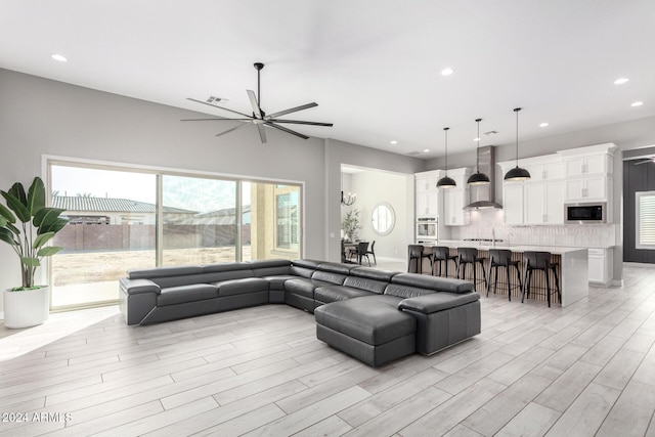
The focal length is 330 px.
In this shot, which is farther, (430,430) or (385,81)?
(385,81)

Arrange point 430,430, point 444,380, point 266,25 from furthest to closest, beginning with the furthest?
1. point 266,25
2. point 444,380
3. point 430,430

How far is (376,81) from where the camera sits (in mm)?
4797

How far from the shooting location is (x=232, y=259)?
6.78 meters

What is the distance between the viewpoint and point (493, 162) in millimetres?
8695

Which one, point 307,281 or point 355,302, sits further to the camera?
point 307,281

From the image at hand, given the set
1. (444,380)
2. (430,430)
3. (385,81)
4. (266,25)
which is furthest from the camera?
(385,81)

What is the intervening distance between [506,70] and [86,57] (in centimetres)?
547

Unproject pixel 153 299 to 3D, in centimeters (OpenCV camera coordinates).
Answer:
(-230, 107, 431)

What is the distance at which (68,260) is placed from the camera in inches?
200

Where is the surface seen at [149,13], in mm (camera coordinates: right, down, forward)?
(-1761, -2030, 3238)

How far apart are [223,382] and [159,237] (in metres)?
3.91

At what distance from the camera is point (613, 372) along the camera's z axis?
2.93 metres

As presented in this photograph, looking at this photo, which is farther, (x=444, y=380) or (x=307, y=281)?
(x=307, y=281)

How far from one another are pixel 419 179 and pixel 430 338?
7.52m

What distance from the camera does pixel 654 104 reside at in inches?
226

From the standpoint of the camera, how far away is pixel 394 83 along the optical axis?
4.86m

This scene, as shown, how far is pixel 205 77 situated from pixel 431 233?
736cm

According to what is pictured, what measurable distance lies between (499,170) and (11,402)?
970cm

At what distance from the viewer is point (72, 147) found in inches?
195

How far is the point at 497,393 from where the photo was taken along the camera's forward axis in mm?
2555

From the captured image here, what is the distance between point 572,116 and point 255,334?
6983mm

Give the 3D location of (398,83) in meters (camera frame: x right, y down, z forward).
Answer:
(1.06, -2.01, 4.86)
